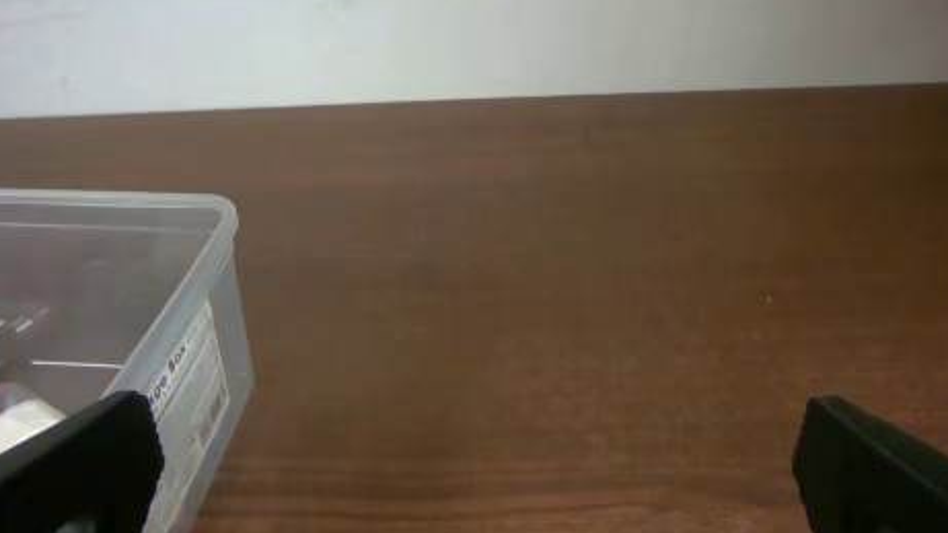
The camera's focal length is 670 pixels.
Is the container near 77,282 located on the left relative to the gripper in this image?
yes
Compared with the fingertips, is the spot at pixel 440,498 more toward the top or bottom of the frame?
bottom
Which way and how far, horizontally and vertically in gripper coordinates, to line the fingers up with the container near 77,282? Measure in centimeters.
left: 18.6, then down: 10.1
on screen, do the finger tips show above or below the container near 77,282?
below
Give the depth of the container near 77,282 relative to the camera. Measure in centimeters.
31.1
